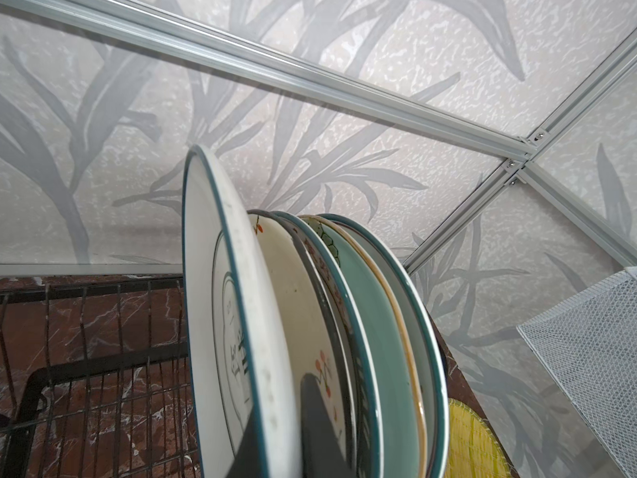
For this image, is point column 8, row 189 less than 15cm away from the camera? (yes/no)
No.
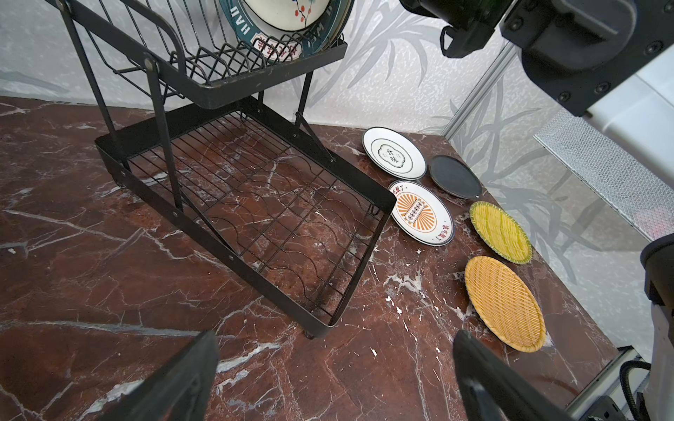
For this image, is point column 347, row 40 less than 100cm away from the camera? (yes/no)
Yes.
